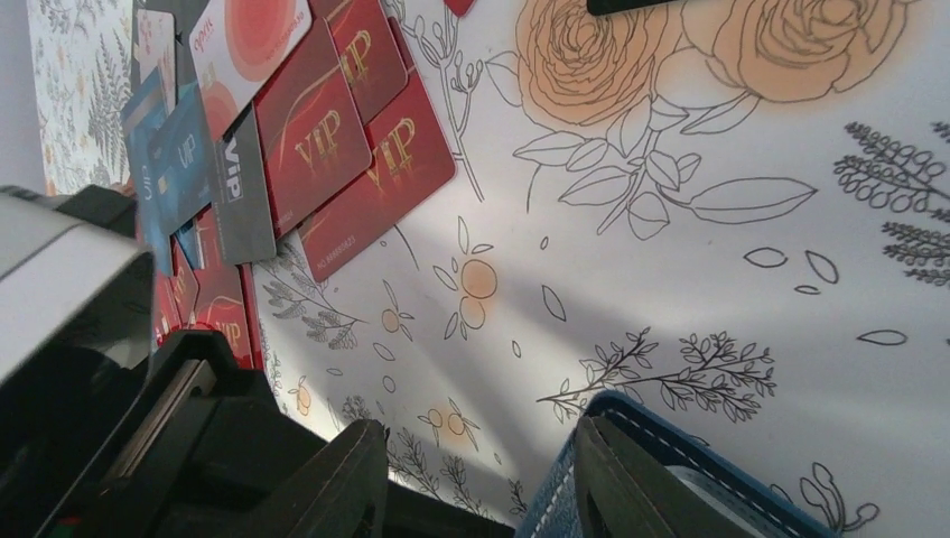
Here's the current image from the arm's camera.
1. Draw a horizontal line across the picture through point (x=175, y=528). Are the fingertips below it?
no
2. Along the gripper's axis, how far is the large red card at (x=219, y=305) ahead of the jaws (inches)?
5.6 in
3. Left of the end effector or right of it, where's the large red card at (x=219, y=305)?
left
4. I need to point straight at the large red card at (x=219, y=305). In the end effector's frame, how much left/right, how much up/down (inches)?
5.5 in to the left; 2.0 in down
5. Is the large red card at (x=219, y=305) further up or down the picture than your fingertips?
up
